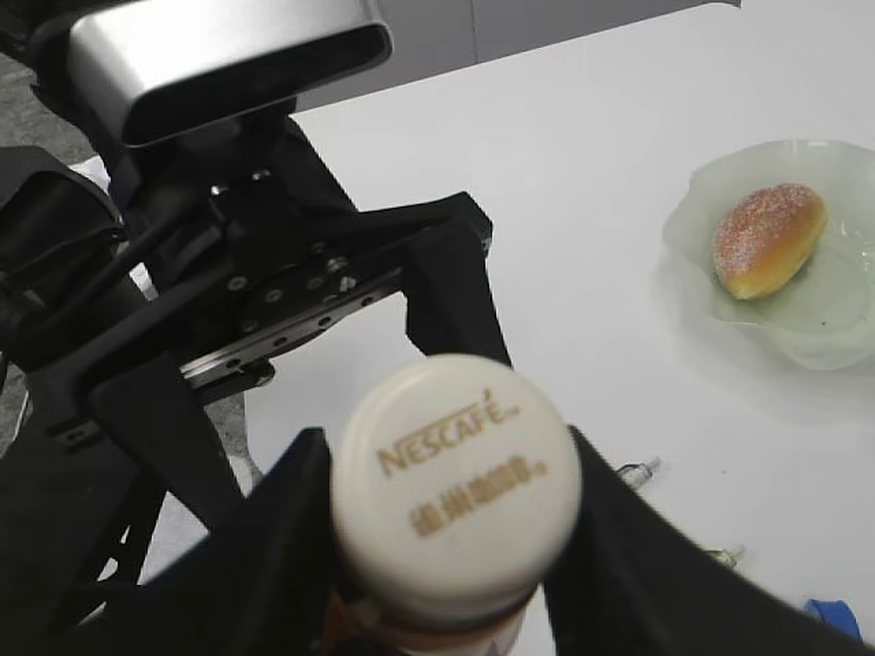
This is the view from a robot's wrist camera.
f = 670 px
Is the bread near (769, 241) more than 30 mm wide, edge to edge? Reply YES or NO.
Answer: YES
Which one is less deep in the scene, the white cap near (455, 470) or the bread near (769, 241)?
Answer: the white cap
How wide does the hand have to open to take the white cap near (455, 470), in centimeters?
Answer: 3.2 cm
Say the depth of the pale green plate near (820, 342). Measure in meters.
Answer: 0.516 m
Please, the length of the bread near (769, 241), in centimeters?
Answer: 10.6 cm
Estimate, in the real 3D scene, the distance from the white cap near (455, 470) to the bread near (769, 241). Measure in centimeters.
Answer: 51.7 cm
